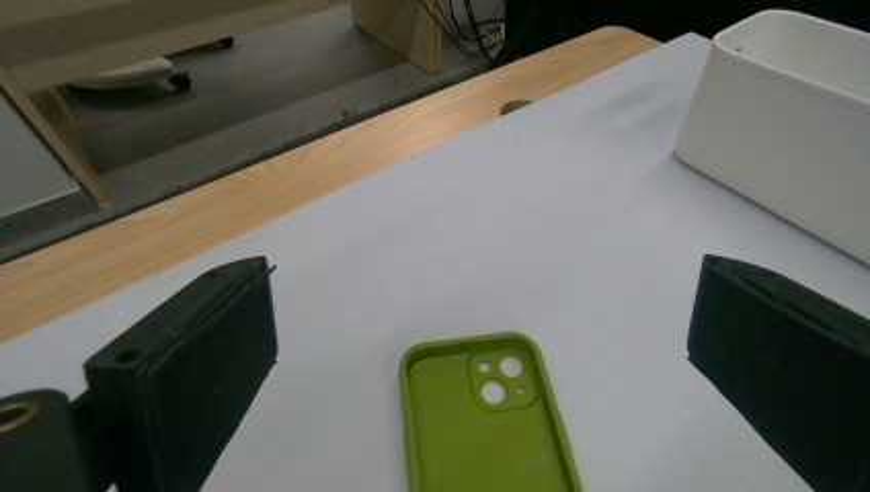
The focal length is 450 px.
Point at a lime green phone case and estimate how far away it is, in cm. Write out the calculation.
Location: (485, 431)
Endpoints: (404, 423), (557, 410)
Size in the image = sqrt((557 - 404)^2 + (423 - 410)^2) = 154 px
True size: about 7.5 cm
Depth = focal length * true size / size in the image = 450 * 7.5 / 154 = 21.9 cm
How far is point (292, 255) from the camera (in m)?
0.298
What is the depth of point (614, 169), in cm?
35.5
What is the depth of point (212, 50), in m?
1.821
